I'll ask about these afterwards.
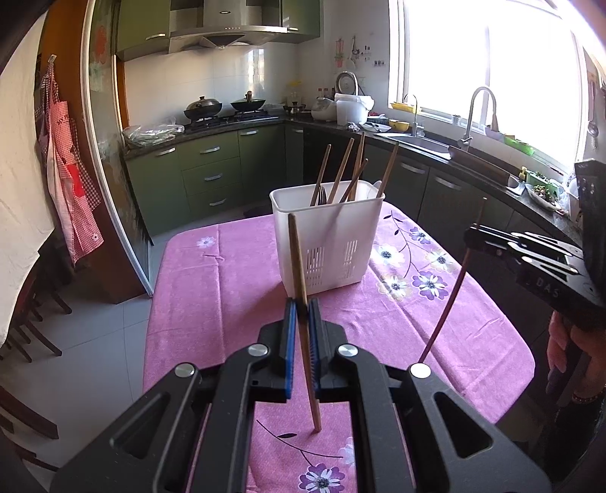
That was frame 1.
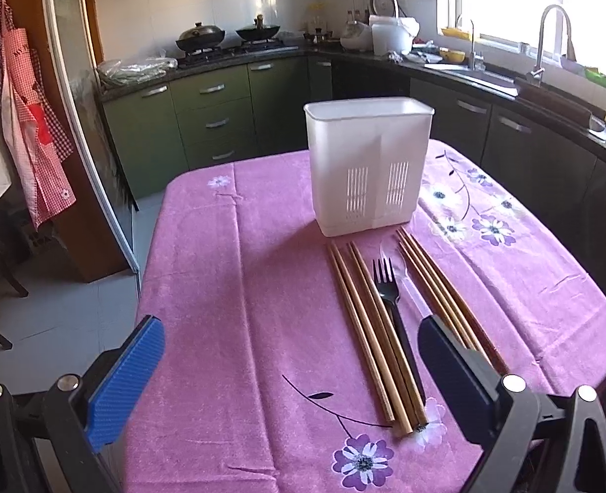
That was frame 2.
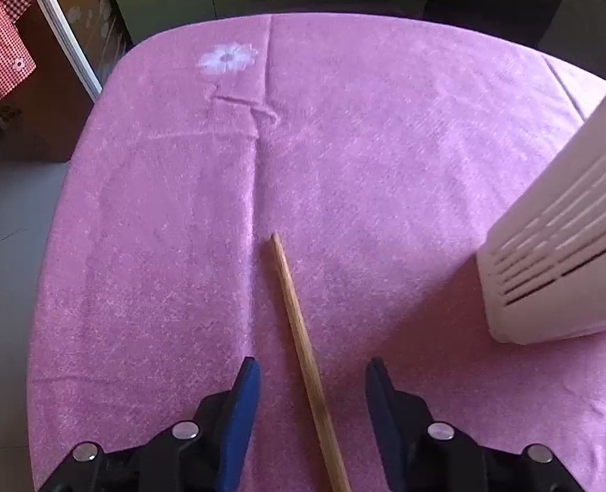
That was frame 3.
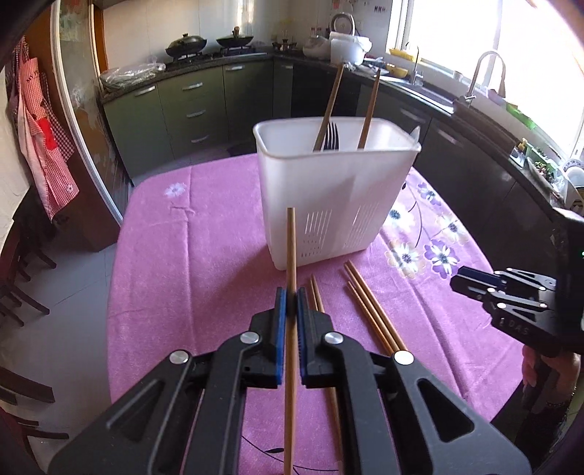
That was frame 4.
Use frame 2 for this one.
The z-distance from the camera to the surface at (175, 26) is 62.0 inches.
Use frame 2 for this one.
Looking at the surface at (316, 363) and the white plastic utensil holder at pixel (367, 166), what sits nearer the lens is the surface at (316, 363).
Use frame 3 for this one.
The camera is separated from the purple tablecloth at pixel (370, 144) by 7.0 inches.
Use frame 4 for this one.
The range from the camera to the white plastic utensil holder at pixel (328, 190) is 6.9 inches.
